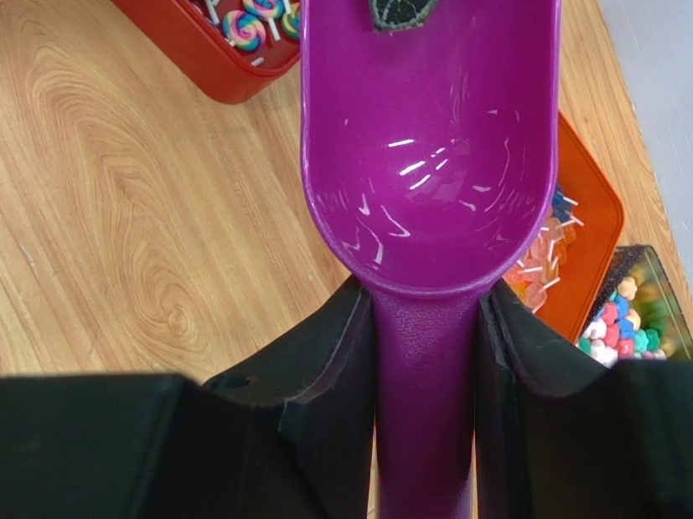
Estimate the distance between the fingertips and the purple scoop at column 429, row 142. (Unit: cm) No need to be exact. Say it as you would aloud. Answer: Four centimetres
